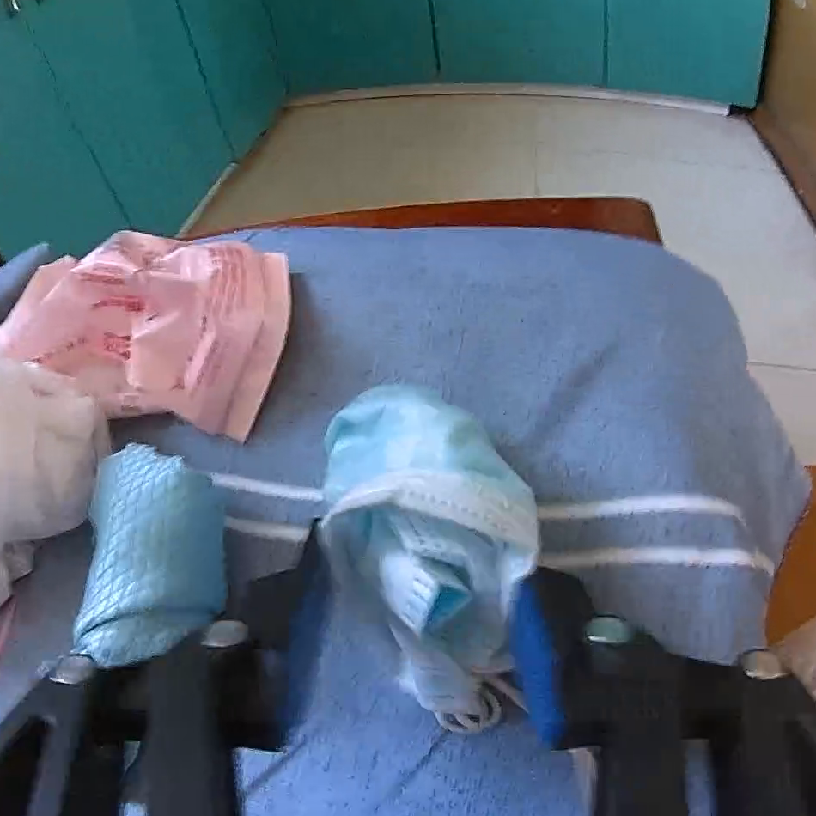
The longer of the pink plastic bag at (157, 323) and the light blue face mask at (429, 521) in real life is the pink plastic bag.
Measured against the pink plastic bag at (157, 323), the light blue face mask falls to the right in the image.
Carrying the light blue face mask to the blue towel at (157, 575) means a horizontal move to the left in the frame.
In terms of distance from the viewer, the light blue face mask is, compared with the pink plastic bag at (157, 323), closer.
Looking at the image, the pink plastic bag at (157, 323) is positioned relative to the blue towel at (157, 575) in this vertical direction: up.
The answer for where the pink plastic bag at (157, 323) is vertically in the image relative to the light blue face mask is up.
